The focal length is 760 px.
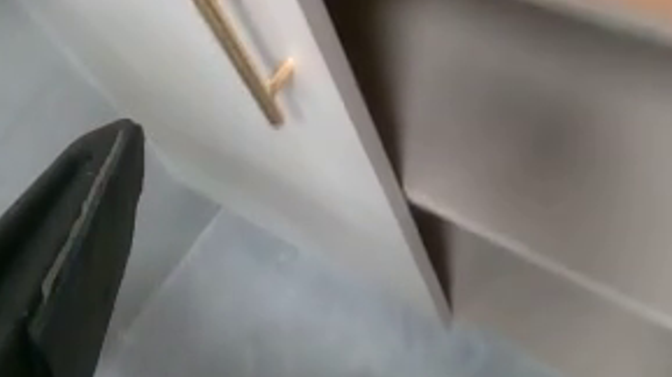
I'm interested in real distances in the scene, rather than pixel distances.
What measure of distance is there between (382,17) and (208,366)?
576mm

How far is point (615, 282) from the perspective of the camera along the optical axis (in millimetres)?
543

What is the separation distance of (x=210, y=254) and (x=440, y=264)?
0.407 meters

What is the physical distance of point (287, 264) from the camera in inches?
43.49

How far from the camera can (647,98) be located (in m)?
0.603

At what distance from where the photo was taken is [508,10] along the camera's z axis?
67.6 centimetres

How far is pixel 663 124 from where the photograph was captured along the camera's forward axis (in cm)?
58.7

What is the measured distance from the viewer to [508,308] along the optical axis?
831mm

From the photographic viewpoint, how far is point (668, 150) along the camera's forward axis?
0.577m

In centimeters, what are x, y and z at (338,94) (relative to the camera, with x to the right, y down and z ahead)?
(0.2, -6.0, 48.2)

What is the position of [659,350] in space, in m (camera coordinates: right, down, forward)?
(0.329, 0.164, 0.763)

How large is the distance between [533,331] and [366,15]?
378mm

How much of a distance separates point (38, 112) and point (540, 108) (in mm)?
540

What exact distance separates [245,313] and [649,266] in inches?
25.93

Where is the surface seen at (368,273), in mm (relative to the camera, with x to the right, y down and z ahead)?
(38, 94, 857)

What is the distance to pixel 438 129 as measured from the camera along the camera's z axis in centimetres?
64.4

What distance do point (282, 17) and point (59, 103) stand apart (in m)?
0.512

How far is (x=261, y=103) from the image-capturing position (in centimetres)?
49.2
